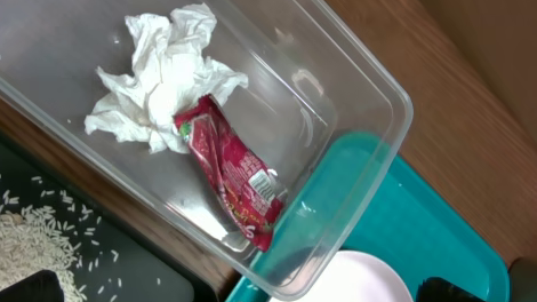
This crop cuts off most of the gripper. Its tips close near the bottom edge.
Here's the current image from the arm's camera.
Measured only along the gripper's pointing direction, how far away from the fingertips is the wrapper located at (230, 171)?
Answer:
~0.199 m
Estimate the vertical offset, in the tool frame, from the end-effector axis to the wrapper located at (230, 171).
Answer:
0.070 m down
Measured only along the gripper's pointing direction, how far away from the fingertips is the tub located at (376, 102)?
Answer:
~0.226 m
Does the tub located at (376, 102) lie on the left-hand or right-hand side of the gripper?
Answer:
right
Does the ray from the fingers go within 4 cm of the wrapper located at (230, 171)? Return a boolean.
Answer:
false
